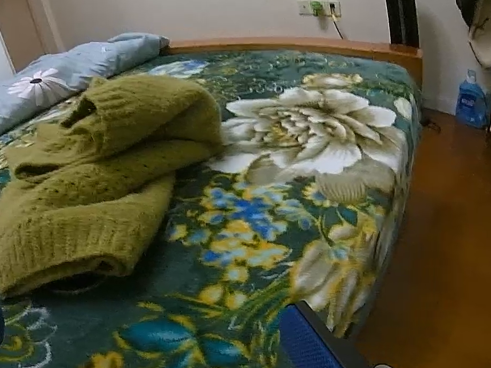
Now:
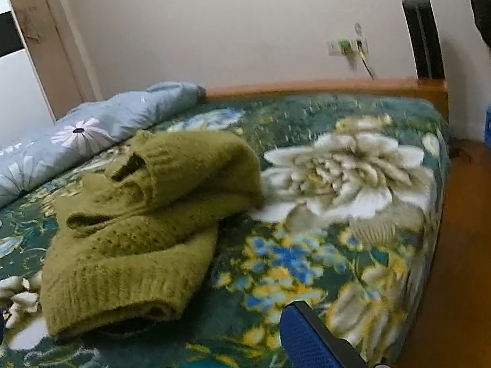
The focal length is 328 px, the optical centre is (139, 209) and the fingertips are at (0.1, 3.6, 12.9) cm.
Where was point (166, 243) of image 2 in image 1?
[117, 193]
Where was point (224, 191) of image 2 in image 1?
[182, 139]
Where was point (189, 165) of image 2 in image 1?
[143, 110]
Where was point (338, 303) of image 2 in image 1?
[302, 262]
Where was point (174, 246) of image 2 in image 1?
[126, 196]
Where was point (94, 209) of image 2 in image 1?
[43, 158]
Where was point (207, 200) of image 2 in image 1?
[163, 148]
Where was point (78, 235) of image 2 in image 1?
[26, 186]
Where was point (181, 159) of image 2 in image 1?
[134, 103]
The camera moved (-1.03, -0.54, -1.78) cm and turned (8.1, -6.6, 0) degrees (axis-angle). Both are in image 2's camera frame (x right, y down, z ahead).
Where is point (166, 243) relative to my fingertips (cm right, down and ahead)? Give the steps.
In image 1: (117, 193)
Lens distortion: small
Corrected for the turn = (117, 193) rotated by (-8.1, 6.6, 0) degrees = (155, 240)
Disparity in x = 155 - 166 = -11 px
Pixels from centre = 155 - 139 = 16 px
Depth = (focal length * move right - pixels from centre * move ahead) / disparity = (328 * (-1.03) - 16 * (-1.78)) / (-11) = (-337.84 - (-28.48)) / (-11) = -309.36 / (-11) = 28.1 cm
Right of the camera = (x - centre x) * depth / focal length = (166 - 139) * 28.1 / 328 = 2.3 cm
Down from the camera = (y - centre y) * depth / focal length = (243 - 209) * 28.1 / 328 = 2.9 cm
From the fingertips = (right, down, depth) - fingertips = (2.3, 2.9, 28.1) - (0.1, 3.6, 12.9) = (2.2, -0.7, 15.2) cm
Between the fingers? no
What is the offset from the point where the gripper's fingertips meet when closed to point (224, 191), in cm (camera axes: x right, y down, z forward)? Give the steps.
In image 1: (182, 139)
Lens distortion: small
Corrected for the turn = (182, 139) rotated by (-8.1, 6.6, 0) degrees = (220, 185)
Disparity in y = 185 - 191 = -6 px, too small to triangulate
Estimated depth ≈ 33.0 cm
Right of the camera ≈ 8.8 cm
Down from the camera ≈ -1.8 cm
From the fingertips = (right, down, depth) - fingertips = (8.8, -1.8, 33.0) - (0.1, 3.6, 12.9) = (8.7, -5.4, 20.1) cm
Between the fingers? no
